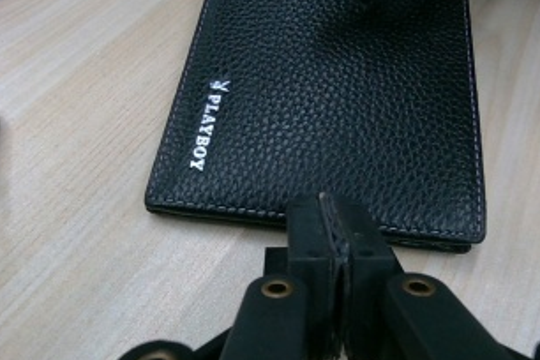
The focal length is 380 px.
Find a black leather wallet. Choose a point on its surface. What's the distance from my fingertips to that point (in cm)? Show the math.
Where the fingertips would meet: at (327, 221), depth ≈ 11.2 cm
Black leather wallet: at (325, 101), depth ≈ 12.5 cm
Ahead = object depth - fingertip depth = 12.5 - 11.2 = 1.3 cm
Right of the fingertips ≈ 0.1 cm
Down from the fingertips ≈ -3.9 cm
Distance = sqrt(ahead^2 + right^2 + down^2) = sqrt(1.3^2 + 0.1^2 + (-3.9)^2) = 4.1 cm
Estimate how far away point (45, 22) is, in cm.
15.8
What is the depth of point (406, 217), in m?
0.108
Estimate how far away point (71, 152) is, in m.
0.127
